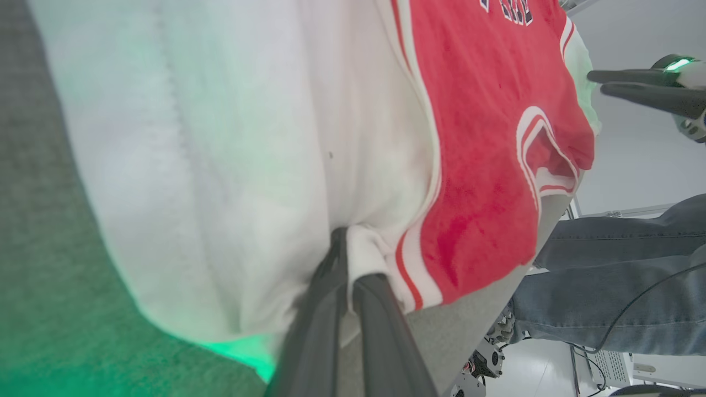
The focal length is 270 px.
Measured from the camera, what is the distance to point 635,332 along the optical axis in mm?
426

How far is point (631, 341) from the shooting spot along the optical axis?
1.420ft

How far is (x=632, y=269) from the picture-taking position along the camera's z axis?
1.475ft

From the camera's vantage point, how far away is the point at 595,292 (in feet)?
1.538

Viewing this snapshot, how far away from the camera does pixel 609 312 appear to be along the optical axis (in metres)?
0.451

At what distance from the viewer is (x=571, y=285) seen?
0.499 metres

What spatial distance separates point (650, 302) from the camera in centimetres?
41.6
